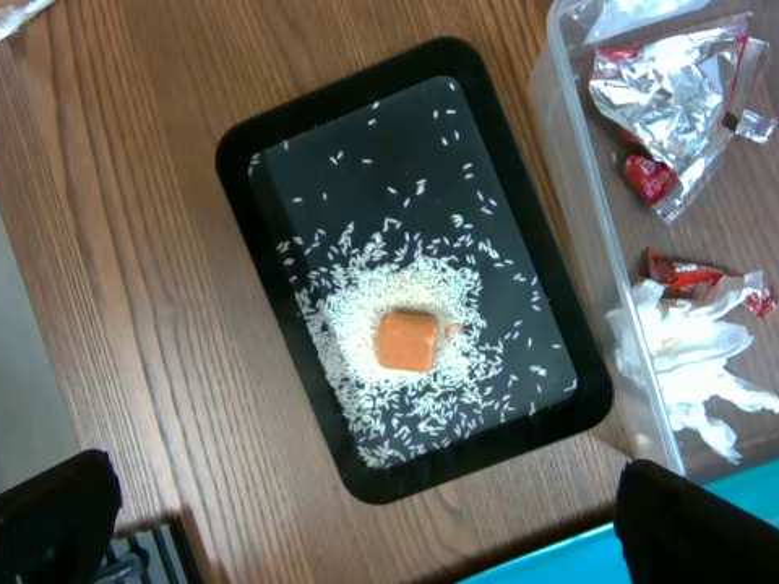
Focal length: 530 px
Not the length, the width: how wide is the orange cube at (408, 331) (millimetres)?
38 millimetres.
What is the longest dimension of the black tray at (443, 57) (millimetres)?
290 millimetres.
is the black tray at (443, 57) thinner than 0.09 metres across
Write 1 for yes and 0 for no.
0
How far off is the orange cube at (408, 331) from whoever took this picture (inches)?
14.0 inches.
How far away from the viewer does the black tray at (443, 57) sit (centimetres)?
36.6 centimetres.
